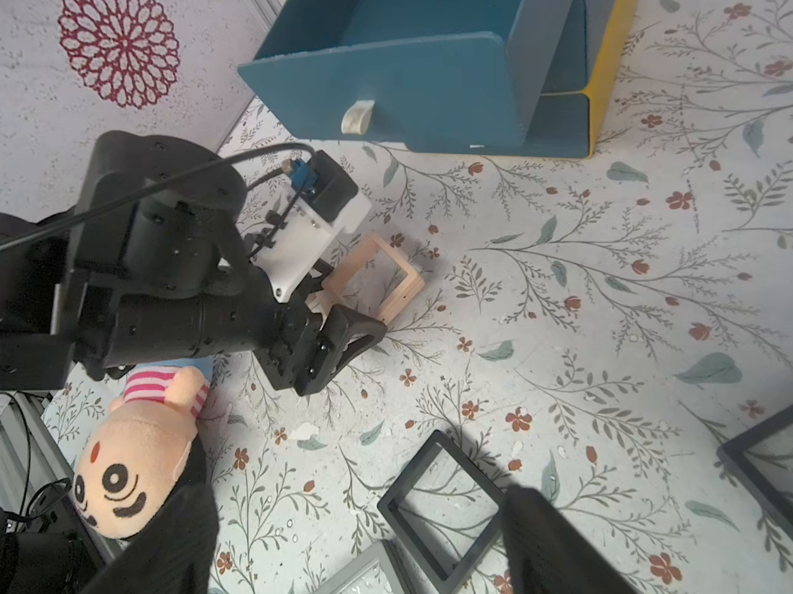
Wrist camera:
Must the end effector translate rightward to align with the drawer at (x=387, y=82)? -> yes
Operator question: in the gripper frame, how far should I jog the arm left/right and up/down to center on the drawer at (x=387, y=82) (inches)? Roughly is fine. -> It's 1 in right and 3 in up in the gripper's frame.
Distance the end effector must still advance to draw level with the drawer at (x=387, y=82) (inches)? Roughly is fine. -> 7 in in the pointing direction.
